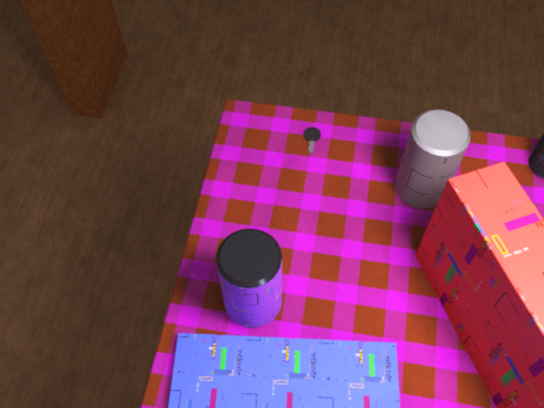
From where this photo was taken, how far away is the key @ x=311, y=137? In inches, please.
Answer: roughly 32.6 inches
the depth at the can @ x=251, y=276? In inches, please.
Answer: roughly 23.3 inches
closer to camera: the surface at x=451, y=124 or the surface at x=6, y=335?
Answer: the surface at x=451, y=124
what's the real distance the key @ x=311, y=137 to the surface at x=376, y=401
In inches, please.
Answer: roughly 14.1 inches
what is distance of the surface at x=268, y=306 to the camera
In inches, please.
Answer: roughly 25.4 inches
